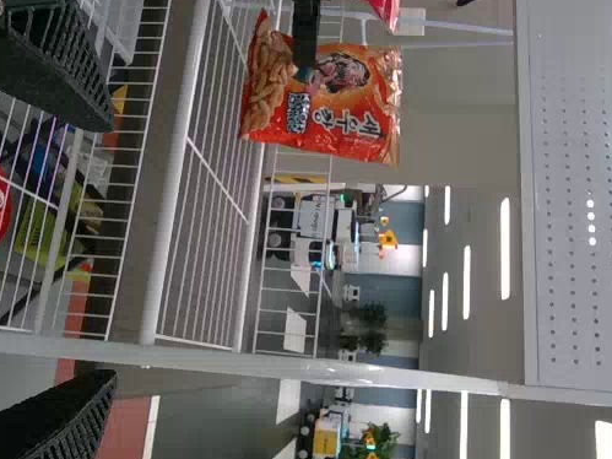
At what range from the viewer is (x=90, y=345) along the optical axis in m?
0.348

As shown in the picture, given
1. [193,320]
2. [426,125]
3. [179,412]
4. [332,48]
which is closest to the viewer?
[193,320]

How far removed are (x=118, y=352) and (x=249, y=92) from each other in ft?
1.177

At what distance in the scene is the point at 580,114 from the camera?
631 millimetres

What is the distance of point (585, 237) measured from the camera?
0.585 meters

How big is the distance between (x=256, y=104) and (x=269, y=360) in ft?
1.121

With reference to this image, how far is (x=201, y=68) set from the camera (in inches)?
17.57

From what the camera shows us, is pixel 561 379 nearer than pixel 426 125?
Yes

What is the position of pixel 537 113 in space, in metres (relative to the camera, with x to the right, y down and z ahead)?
(0.304, -0.152, 0.637)

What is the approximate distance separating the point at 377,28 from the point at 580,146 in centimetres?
144.6

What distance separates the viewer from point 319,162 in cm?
234.0

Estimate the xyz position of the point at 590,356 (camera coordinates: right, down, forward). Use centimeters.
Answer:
(32.7, 14.6, 54.6)

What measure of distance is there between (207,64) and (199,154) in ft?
0.314

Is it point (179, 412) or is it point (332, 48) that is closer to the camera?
point (332, 48)

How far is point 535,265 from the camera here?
1.903 ft

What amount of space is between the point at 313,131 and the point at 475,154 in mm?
1669

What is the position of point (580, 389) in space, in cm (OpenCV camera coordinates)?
(31.2, 18.2, 53.7)

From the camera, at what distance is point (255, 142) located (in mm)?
659

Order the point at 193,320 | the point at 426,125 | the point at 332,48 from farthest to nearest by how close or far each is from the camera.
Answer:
the point at 426,125
the point at 332,48
the point at 193,320

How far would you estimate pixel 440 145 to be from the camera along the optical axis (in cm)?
205.4

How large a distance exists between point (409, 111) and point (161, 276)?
1.611 m

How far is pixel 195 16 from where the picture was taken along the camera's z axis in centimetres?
42.6
